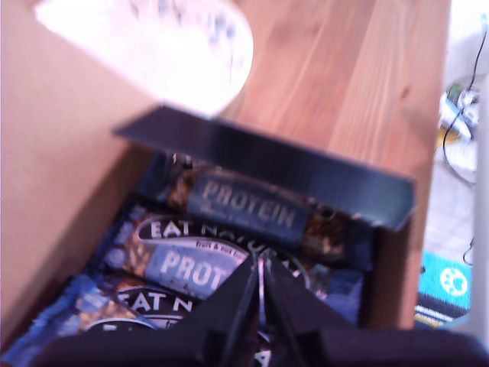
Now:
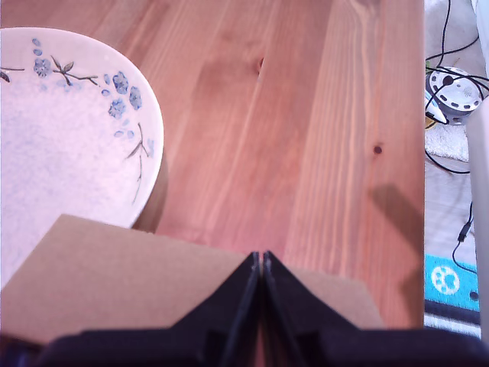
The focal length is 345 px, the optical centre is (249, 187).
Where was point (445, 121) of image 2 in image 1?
[470, 136]
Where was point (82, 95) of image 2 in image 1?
[191, 28]
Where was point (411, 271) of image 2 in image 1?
[420, 171]
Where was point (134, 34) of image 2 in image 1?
out of view
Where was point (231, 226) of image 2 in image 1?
[291, 127]
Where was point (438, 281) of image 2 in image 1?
[446, 282]
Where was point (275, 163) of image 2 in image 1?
[326, 91]
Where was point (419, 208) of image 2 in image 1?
[431, 133]
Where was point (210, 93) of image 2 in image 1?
[280, 41]
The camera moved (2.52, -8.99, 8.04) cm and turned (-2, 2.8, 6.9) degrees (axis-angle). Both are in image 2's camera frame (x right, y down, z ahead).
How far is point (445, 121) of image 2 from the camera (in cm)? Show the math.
Match in image 1: (470, 136)
Lens distortion: small
Corrected for the turn = (470, 136) rotated by (2, -2.8, -6.9) degrees = (440, 101)
Shift in y = 101 - 121 = -20 px
Pixels from centre = 101 - 187 = -86 px
Depth = (focal length * move down - pixels from centre * move ahead) / shift = (345 * (-8.99) - (-86) * 8.04) / (-20) = (-3101.55 - (-691.44)) / (-20) = -2410.11 / (-20) = 120.5 cm
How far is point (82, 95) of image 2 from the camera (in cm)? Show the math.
Match in image 1: (191, 28)
Lens distortion: small
Corrected for the turn = (191, 28) rotated by (2, -2.8, -6.9) degrees = (152, 21)
Shift in y = 21 - 95 = -74 px
Pixels from centre = 21 - 187 = -166 px
Depth = (focal length * move down - pixels from centre * move ahead) / shift = (345 * (-8.99) - (-166) * 8.04) / (-74) = (-3101.55 - (-1334.64)) / (-74) = -1766.91 / (-74) = 23.9 cm
